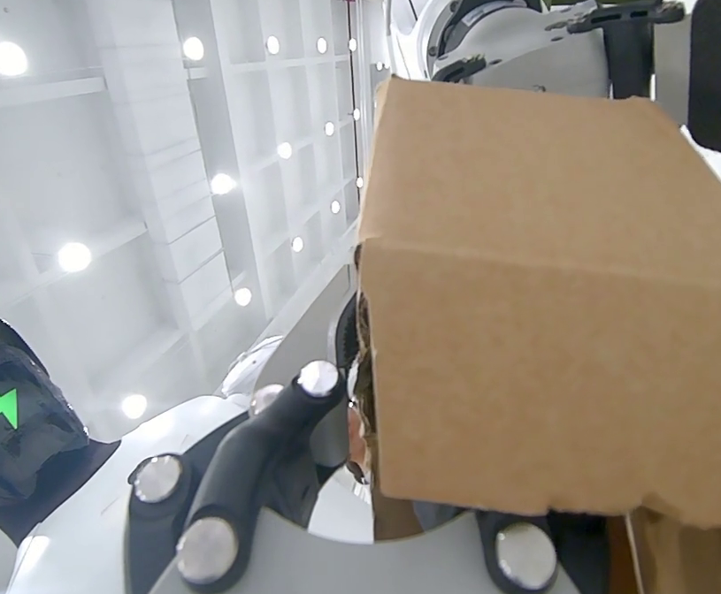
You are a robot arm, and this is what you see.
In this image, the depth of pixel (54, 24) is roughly 133.3 in.
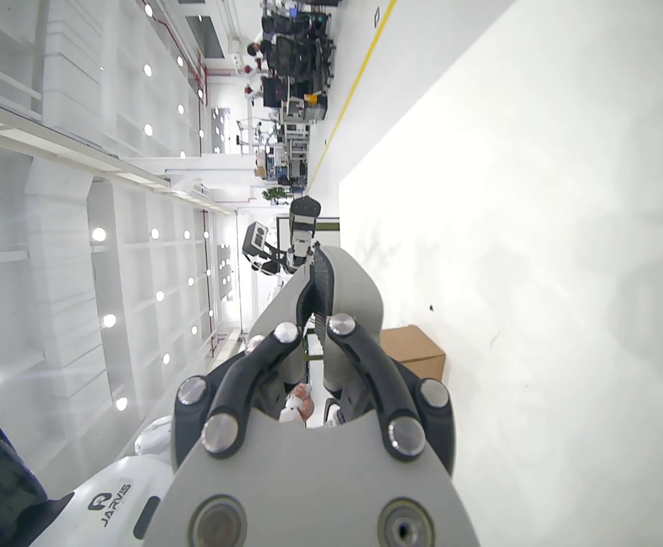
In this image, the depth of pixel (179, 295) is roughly 223.9 in.
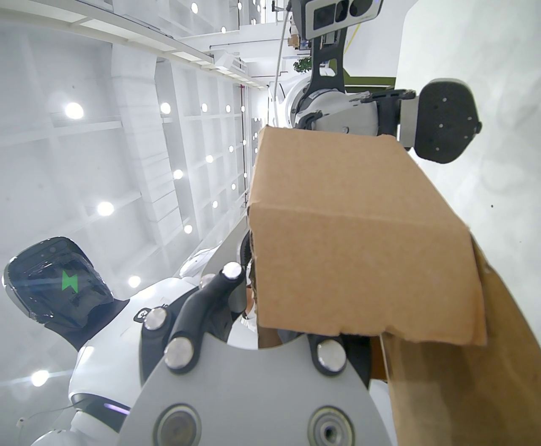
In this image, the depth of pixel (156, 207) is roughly 175.3 in.
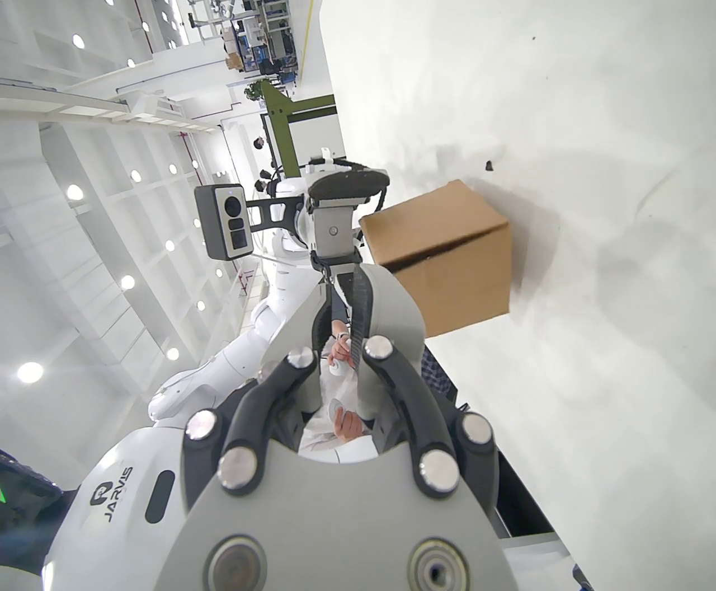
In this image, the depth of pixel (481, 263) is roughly 6.8 in.
